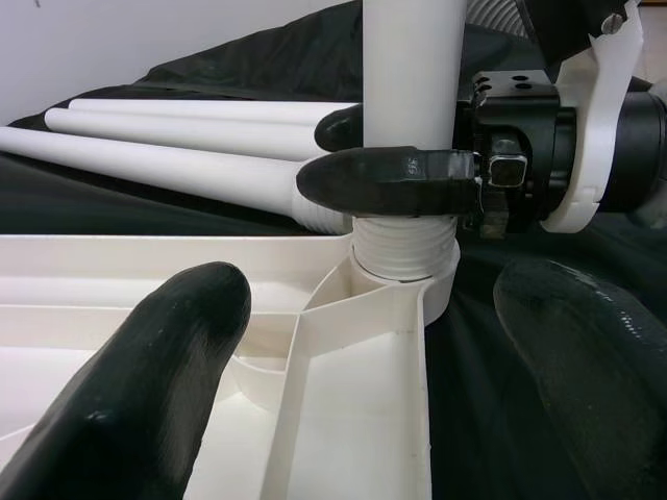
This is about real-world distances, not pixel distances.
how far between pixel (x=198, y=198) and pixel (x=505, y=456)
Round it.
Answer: 24 cm
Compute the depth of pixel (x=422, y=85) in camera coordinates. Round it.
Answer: 14 cm
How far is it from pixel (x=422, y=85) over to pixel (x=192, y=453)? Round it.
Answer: 12 cm
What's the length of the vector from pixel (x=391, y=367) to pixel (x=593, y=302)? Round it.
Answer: 12 cm
